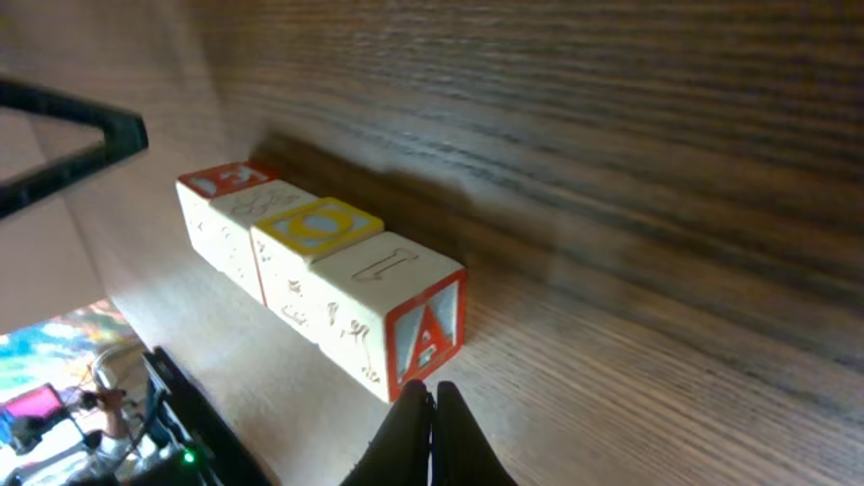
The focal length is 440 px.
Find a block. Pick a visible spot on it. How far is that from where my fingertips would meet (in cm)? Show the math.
Where the fingertips would meet: at (427, 402), depth ~ 9.5 cm
Block: at (388, 285), depth ~ 10.9 cm
Forward = object depth - fingertip depth = 10.9 - 9.5 = 1.4 cm
Right of the fingertips ~ -1.0 cm
Down from the fingertips ~ -2.4 cm
Straight-line distance = sqrt(forward**2 + right**2 + down**2) = sqrt(1.4**2 + (-1.0)**2 + (-2.4)**2) = 3.0 cm
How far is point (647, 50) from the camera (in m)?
0.072
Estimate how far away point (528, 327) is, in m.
0.110
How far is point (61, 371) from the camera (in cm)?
203.1
